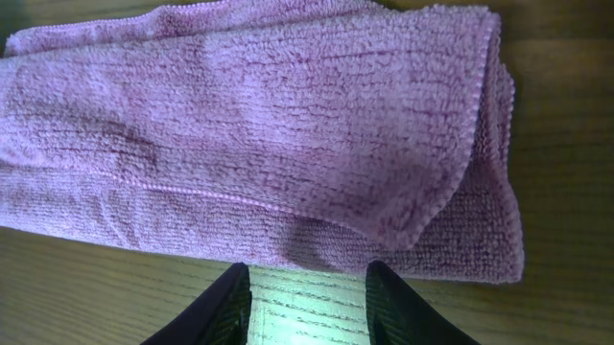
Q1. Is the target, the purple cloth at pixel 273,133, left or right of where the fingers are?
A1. Should be left.

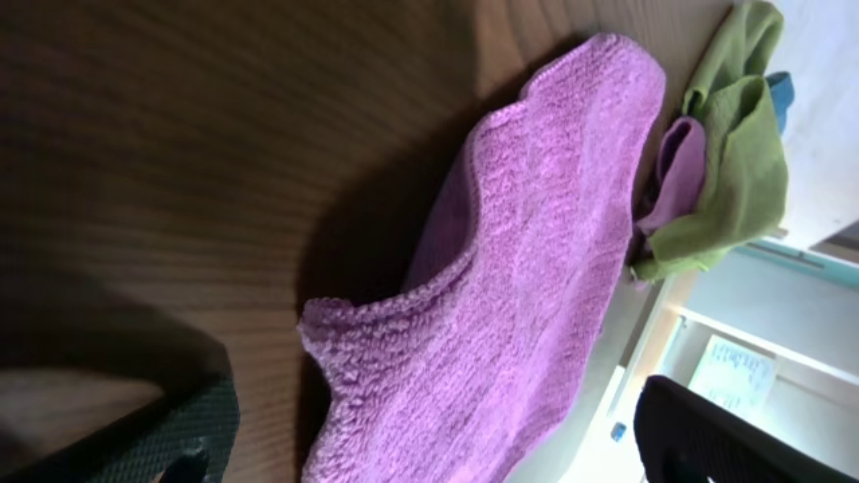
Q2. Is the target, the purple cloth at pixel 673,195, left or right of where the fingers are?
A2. Should be right.

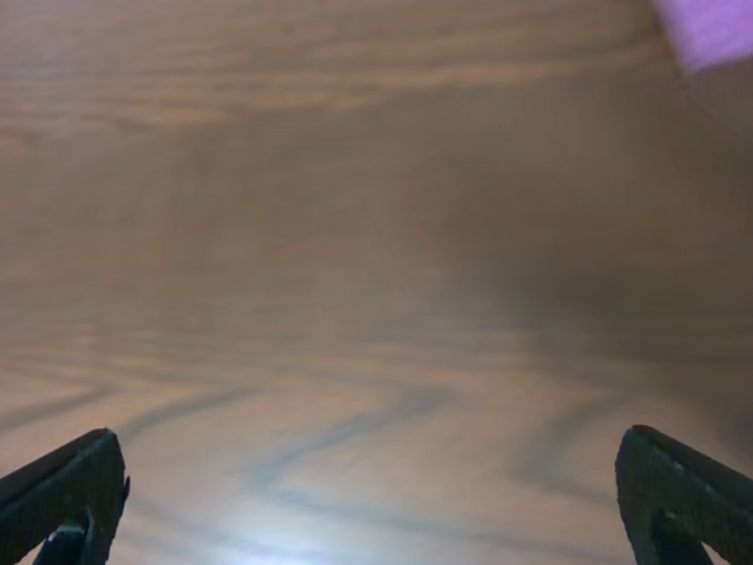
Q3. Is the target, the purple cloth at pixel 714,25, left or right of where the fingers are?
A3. Should be right.

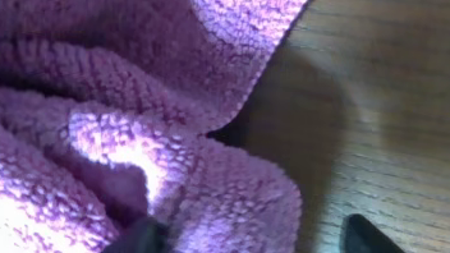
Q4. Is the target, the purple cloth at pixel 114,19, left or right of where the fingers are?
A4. Should be left.

